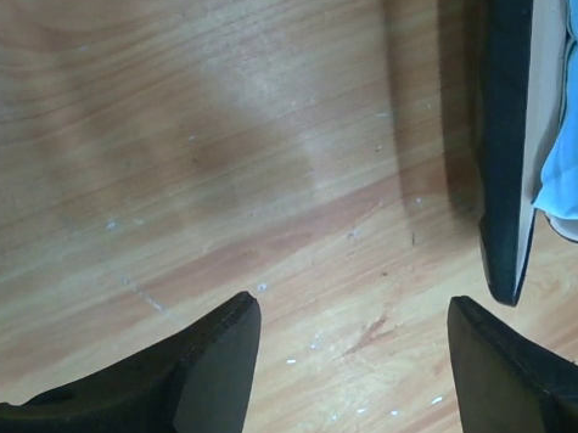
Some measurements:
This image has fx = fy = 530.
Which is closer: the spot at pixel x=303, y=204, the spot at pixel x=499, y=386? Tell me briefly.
The spot at pixel x=499, y=386 sits closer.
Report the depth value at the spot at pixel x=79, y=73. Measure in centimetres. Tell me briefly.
Estimated at 14.4 centimetres.
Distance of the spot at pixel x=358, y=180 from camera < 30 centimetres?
yes
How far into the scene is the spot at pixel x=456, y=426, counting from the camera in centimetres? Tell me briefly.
I'd say 27.8 centimetres.
